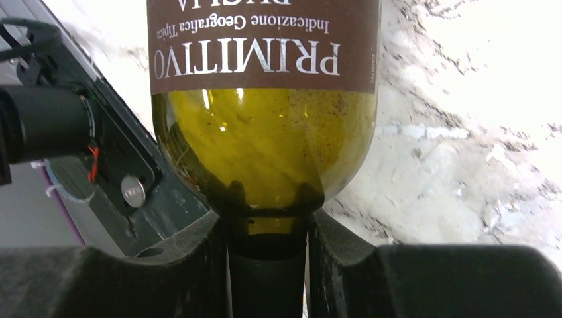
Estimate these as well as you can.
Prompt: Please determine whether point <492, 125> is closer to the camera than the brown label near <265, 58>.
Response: No.

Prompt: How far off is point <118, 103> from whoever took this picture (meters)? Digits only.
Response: 0.255

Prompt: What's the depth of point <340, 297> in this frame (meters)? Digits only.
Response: 0.055

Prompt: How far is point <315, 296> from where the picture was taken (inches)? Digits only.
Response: 3.6

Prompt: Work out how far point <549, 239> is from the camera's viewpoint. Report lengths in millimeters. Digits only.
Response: 146

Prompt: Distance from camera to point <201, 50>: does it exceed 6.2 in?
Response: No.

